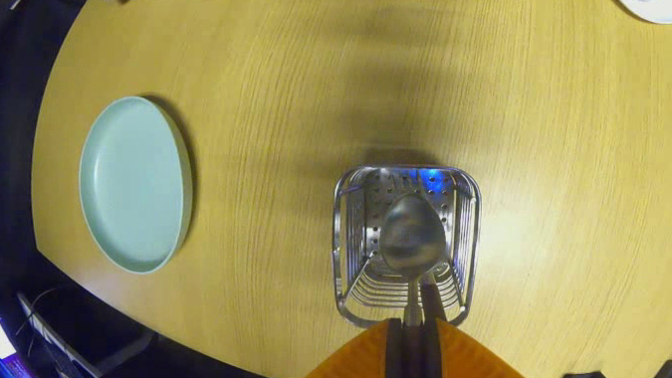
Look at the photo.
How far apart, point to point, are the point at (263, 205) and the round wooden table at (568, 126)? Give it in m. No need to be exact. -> ~0.28 m
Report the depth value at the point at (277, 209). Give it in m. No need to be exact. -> ~0.29 m
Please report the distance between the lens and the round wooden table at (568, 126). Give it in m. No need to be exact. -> ~0.21 m
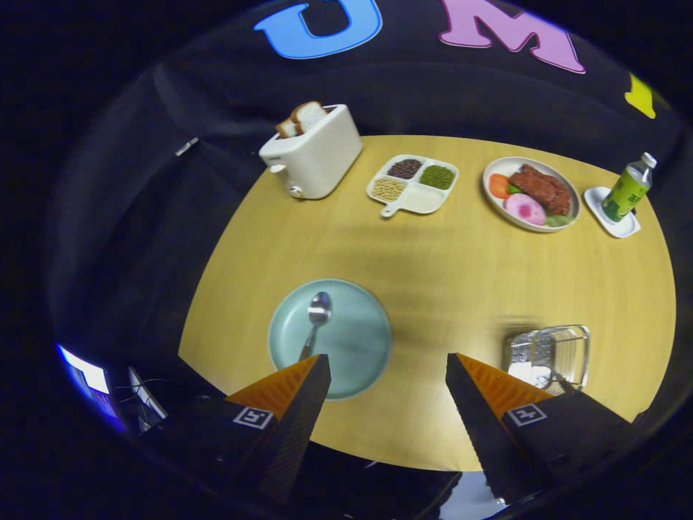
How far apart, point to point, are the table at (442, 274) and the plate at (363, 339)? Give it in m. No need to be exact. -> ~0.17 m
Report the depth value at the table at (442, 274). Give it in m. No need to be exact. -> ~0.34 m
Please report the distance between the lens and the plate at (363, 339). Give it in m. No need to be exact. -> ~0.33 m
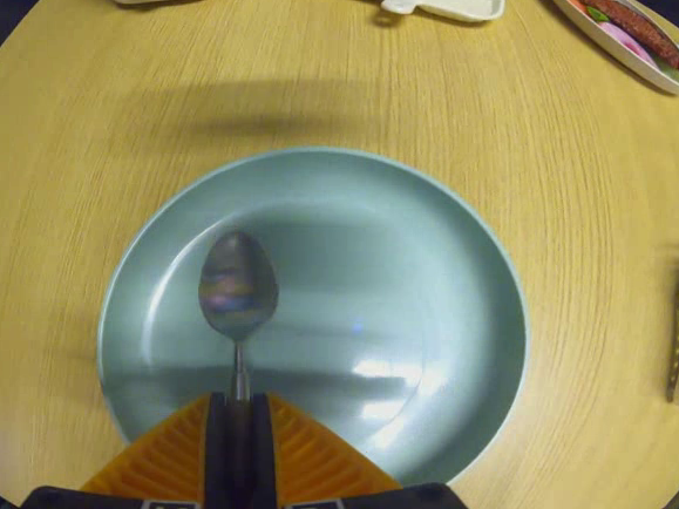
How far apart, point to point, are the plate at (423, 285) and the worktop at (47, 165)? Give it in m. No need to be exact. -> ~0.27 m
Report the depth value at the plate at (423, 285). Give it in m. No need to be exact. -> ~0.19 m
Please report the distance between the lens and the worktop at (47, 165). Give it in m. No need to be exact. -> ~0.22 m
